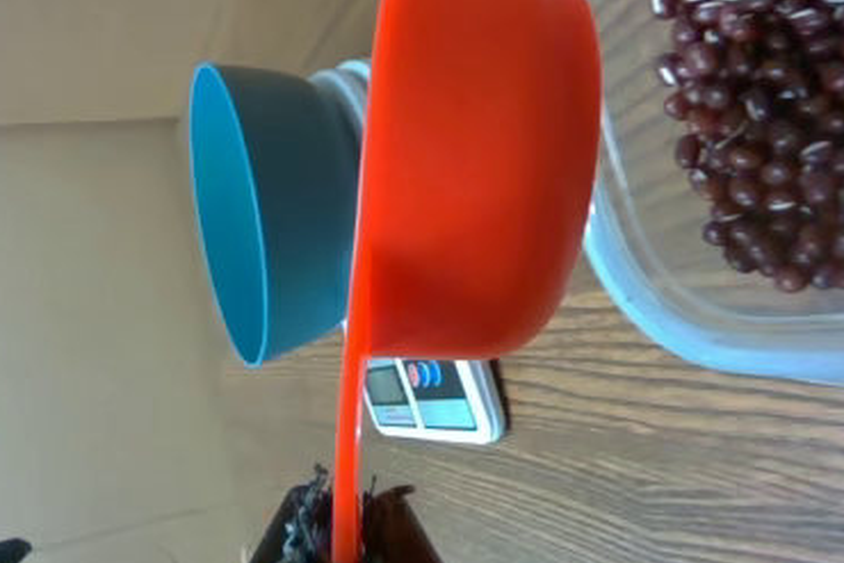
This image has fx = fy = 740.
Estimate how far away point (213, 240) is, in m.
0.478
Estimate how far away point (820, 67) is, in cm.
14.7
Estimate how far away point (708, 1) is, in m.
0.167
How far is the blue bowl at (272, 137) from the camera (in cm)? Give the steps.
True size ≈ 14.4 cm
Edges: (273, 71), (273, 358)
Apparent size = 358 - 71 = 287 px
Distance = focal length · true size / apparent size = 740 · 14.4 / 287 = 37.1 cm
